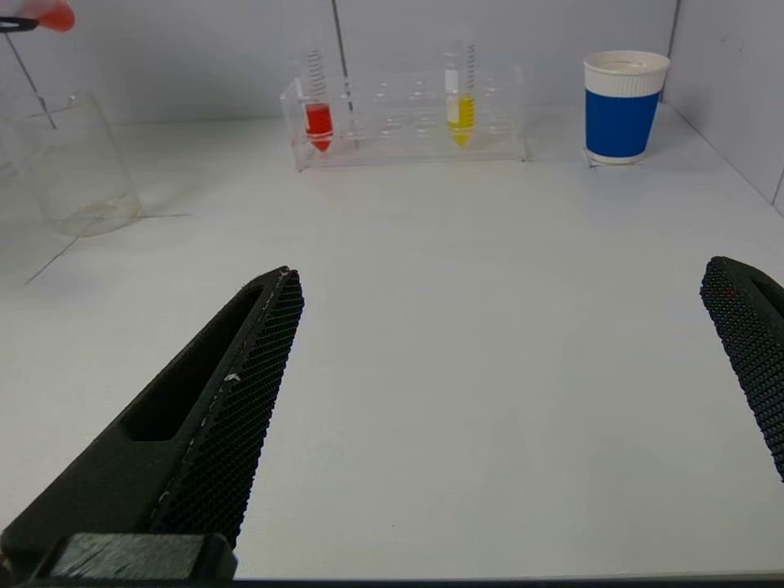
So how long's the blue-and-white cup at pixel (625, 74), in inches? 4 inches
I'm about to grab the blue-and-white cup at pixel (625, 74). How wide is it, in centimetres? 6 centimetres
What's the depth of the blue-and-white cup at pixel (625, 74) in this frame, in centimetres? 46 centimetres
